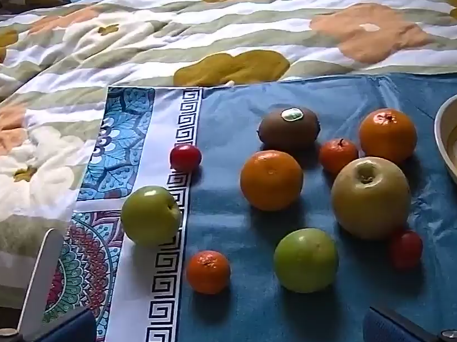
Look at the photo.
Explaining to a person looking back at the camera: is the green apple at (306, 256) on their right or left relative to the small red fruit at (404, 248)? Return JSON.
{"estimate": "right"}

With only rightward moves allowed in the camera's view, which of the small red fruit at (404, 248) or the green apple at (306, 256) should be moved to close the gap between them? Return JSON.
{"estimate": "the green apple"}

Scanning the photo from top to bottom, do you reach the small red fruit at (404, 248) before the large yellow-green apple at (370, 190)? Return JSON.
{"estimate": "no"}

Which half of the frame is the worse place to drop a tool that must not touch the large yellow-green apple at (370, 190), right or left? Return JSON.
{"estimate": "right"}

